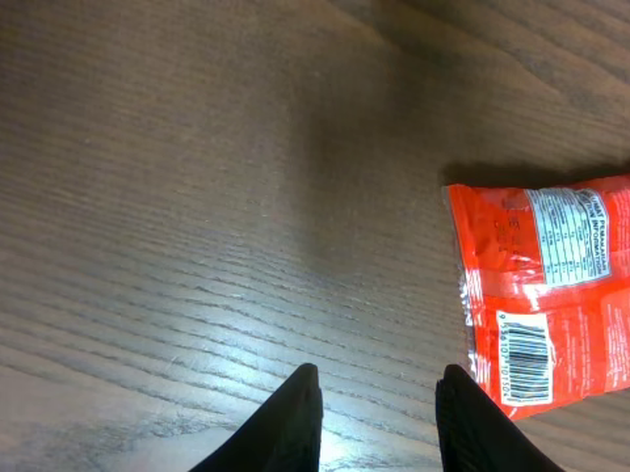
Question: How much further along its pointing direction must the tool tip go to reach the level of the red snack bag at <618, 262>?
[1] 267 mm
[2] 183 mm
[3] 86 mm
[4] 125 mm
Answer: [3] 86 mm

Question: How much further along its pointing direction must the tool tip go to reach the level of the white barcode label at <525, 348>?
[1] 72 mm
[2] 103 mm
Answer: [1] 72 mm

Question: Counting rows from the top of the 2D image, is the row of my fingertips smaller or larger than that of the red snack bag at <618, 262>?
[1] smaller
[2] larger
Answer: [2] larger

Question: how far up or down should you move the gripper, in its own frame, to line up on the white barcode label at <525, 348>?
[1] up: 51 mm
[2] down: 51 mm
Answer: [2] down: 51 mm

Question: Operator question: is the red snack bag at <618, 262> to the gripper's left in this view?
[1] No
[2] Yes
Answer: [1] No

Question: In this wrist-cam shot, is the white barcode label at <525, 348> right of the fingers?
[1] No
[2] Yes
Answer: [2] Yes

